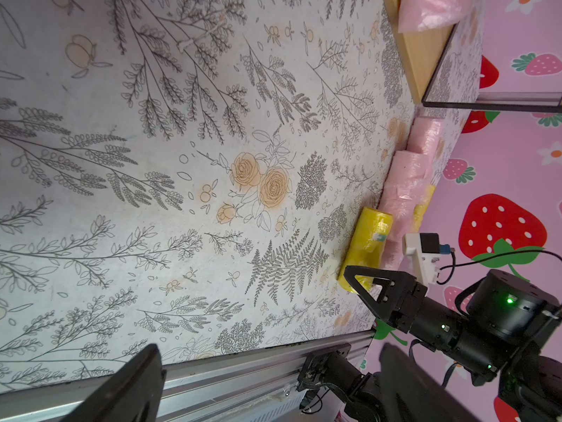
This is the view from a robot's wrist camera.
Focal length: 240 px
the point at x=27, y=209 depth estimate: 5 inches
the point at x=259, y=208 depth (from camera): 9 inches
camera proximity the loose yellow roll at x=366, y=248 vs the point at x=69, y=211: The point at x=69, y=211
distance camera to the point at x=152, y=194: 6 inches
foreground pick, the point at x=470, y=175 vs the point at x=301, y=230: The point at x=301, y=230
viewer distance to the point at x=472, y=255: 25 inches
